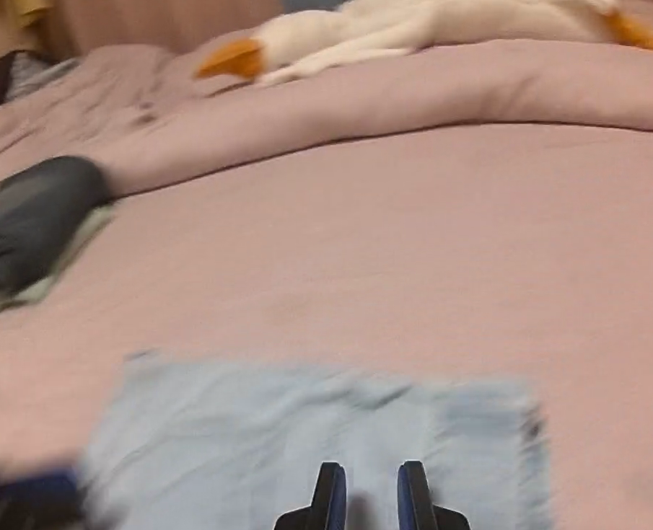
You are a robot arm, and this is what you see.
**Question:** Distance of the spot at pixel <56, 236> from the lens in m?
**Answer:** 0.512

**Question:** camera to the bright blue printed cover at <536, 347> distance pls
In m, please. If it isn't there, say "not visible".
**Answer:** not visible

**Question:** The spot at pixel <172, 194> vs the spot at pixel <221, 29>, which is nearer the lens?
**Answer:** spot at pixel <172, 194>

